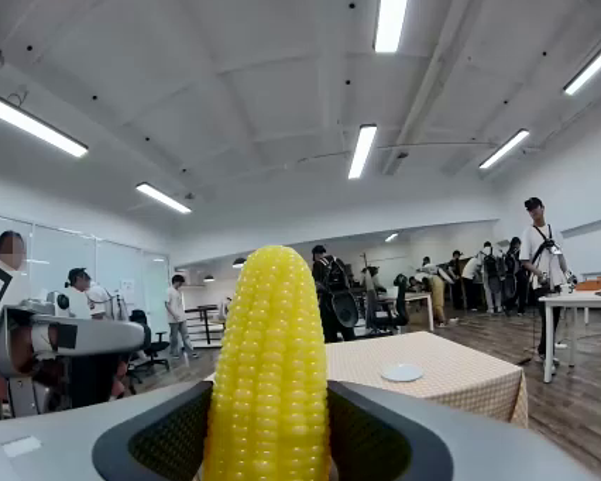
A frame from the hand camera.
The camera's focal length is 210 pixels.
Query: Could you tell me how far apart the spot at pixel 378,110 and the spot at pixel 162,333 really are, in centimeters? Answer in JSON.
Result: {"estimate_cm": 535}
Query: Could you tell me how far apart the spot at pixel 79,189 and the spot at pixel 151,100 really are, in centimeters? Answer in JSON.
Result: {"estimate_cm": 186}
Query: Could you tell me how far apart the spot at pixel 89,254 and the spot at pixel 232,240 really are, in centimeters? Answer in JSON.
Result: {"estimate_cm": 281}
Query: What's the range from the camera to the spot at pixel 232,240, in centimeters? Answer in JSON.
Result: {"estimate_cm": 457}
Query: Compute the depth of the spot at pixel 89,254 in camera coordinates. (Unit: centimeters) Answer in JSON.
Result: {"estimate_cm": 236}
